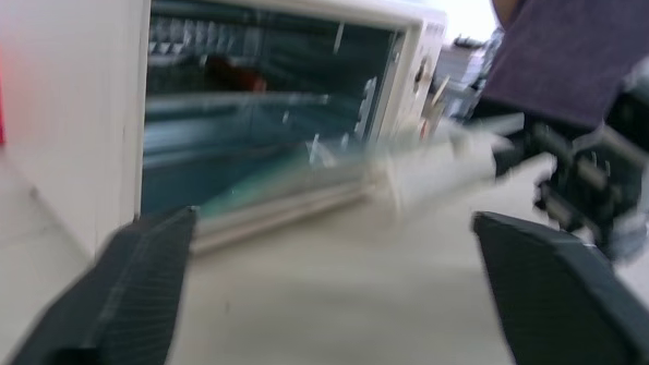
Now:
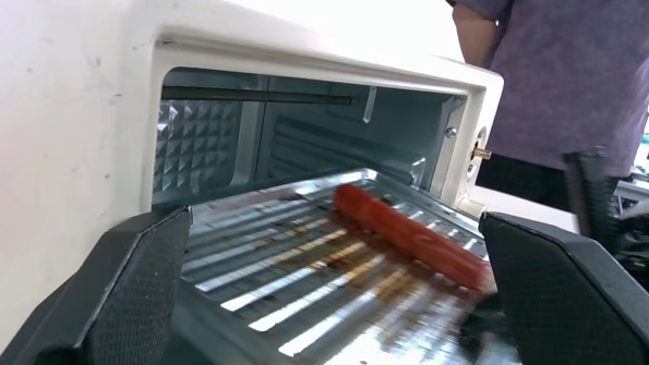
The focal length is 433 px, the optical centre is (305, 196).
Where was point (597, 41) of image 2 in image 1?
out of view
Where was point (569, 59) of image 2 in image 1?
[593, 12]
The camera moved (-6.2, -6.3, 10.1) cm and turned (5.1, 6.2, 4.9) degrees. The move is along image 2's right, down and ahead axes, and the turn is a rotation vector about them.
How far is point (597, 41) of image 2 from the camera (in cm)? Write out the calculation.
In image 1: out of view, so can't triangulate
Depth by eye: about 75.8 cm
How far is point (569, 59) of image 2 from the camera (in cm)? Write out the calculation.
In image 1: (593, 12)
Lens distortion: small
Without the rotation = (593, 12) rotated by (-5.1, -6.2, -4.9) degrees = (508, 46)
Disparity in x = 508 - 569 = -61 px
Pixels from centre = 508 - 305 = 203 px
Depth = (focal length * move right - pixels from centre * move ahead) / disparity = (433 * (-6.2) - 203 * 10.1) / (-61) = (-2684.6 - 2050.3) / (-61) = -4734.9 / (-61) = 77.6 cm
